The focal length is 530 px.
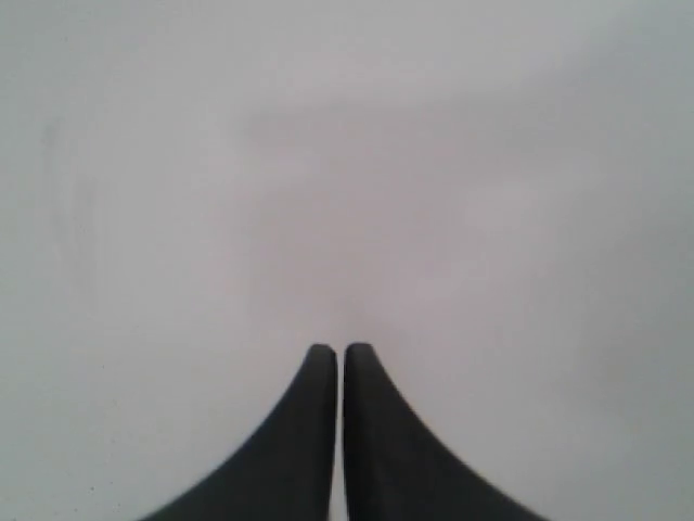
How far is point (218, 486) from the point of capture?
0.219 ft

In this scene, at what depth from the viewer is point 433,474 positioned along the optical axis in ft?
0.230

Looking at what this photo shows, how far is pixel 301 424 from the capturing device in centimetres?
8.3

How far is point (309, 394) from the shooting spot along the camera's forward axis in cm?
9.3

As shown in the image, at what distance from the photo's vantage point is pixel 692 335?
0.371 m

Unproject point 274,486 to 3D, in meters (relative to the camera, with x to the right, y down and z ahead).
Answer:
(-0.009, 0.030, 0.065)

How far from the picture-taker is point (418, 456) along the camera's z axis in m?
0.075

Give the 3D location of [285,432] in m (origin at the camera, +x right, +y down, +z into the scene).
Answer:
(-0.009, 0.029, 0.080)

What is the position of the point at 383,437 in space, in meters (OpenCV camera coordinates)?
(0.006, 0.029, 0.079)

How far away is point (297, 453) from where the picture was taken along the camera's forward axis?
0.074 m

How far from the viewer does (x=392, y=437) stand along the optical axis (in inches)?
3.12

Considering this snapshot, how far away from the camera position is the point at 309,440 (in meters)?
0.079
